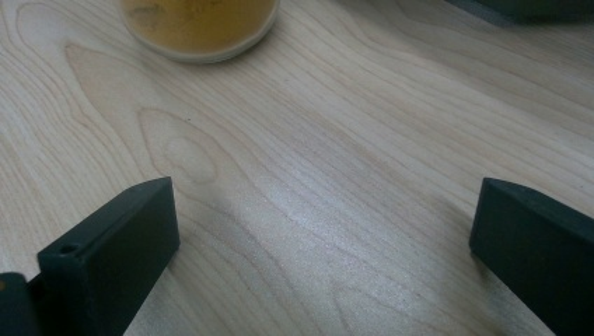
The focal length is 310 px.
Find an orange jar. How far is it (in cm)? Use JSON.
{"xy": [199, 31], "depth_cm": 10.1}
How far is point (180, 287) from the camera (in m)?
0.081
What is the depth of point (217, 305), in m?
0.079
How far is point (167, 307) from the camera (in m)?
0.079
